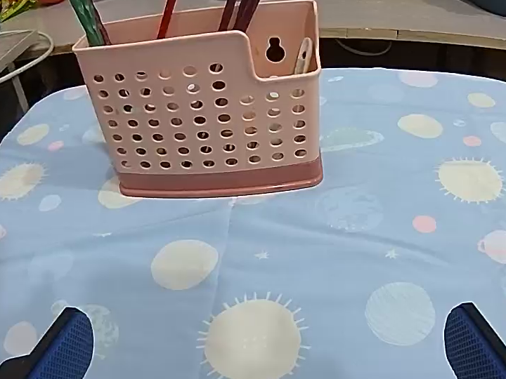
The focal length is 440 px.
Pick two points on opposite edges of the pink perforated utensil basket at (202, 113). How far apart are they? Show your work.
True size ≈ 15.9 cm
Edge pixels: (193, 10), (212, 196)
Apparent size = √((212 - 193)² + (196 - 10)²) = 187 px
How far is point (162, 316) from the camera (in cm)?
28.7
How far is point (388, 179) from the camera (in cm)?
37.2
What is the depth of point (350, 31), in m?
0.572
